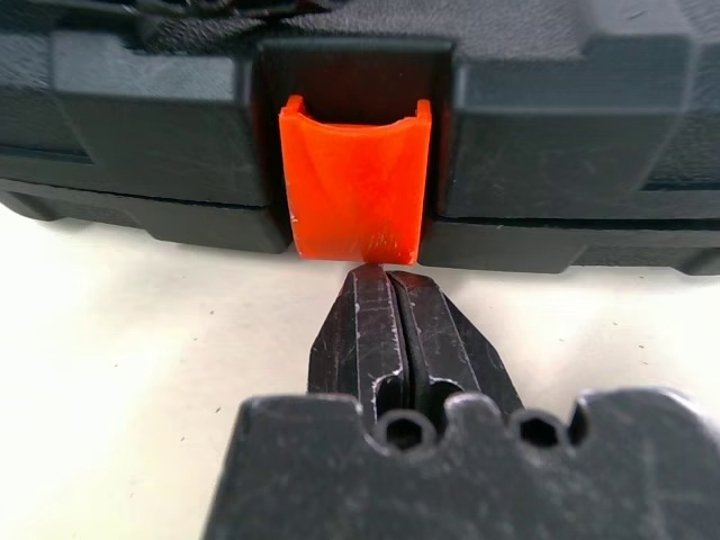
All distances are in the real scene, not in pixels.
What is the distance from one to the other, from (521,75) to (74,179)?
0.09m

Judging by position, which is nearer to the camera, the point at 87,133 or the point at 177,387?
the point at 87,133

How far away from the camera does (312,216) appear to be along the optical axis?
0.08 metres

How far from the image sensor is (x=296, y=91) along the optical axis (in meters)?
0.07

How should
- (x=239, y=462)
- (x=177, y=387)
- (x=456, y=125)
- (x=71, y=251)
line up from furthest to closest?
(x=71, y=251)
(x=177, y=387)
(x=456, y=125)
(x=239, y=462)

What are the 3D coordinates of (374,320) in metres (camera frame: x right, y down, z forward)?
(0.003, 0.008, 0.072)

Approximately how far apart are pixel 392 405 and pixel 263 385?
0.153ft

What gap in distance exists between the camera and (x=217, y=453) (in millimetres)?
94

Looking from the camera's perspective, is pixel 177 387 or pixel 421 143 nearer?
pixel 421 143

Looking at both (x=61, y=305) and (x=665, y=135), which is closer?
(x=665, y=135)

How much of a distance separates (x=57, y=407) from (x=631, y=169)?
0.413ft

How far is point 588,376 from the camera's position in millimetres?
97

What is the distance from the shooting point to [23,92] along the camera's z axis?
73 millimetres

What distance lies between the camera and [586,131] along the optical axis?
0.212ft

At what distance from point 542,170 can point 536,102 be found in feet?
0.04

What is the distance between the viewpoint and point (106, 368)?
0.10m

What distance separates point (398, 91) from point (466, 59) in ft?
0.04

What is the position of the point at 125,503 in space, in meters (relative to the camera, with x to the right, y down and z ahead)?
(-0.047, 0.048, 0.090)

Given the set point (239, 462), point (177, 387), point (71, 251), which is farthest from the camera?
point (71, 251)

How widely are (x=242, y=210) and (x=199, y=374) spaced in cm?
4.0

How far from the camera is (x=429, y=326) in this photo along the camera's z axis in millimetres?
71

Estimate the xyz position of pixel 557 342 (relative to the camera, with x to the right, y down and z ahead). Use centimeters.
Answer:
(4.6, 1.7, 10.1)

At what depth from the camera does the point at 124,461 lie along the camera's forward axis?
0.10 metres
